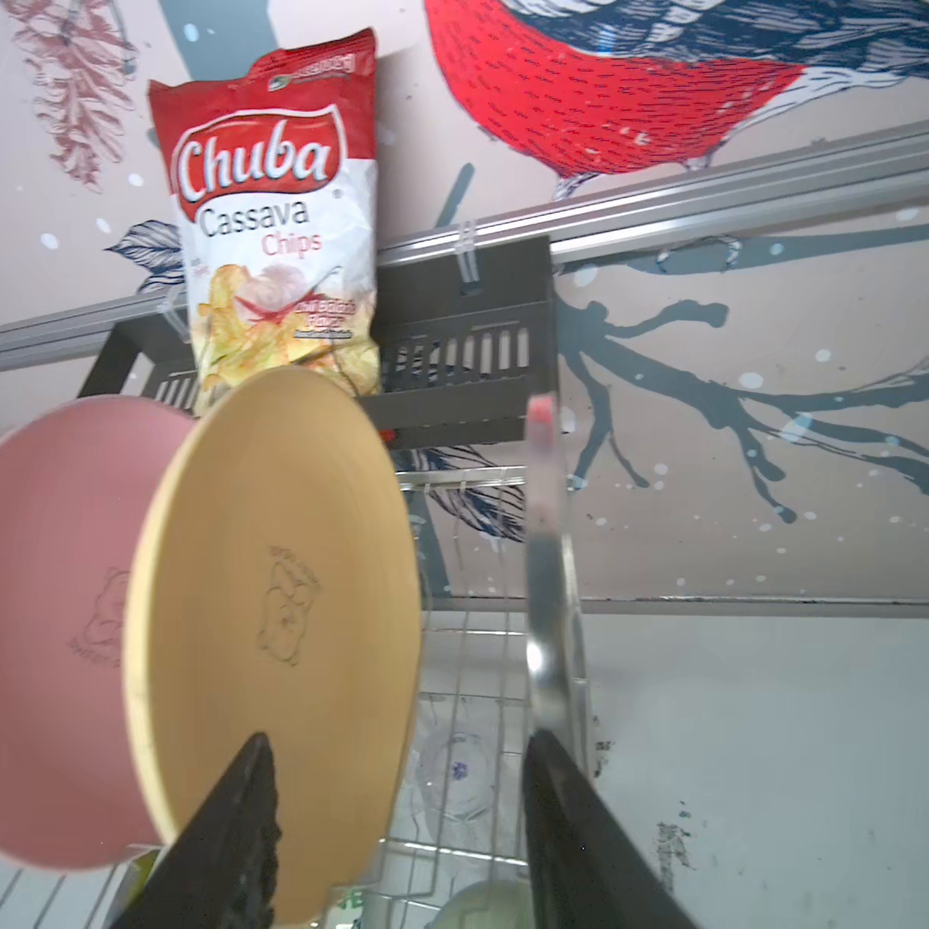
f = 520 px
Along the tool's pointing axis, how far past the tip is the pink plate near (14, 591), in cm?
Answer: 11.1 cm
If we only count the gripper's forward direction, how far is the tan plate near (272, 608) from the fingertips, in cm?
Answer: 10.4 cm
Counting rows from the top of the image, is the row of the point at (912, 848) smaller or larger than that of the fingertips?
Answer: Larger
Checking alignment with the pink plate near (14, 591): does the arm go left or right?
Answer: Left
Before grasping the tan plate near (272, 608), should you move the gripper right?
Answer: No
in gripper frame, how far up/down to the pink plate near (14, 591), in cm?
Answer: Down: 5.7 cm
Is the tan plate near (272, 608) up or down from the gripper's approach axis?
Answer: Down
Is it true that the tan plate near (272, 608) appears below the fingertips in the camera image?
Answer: No
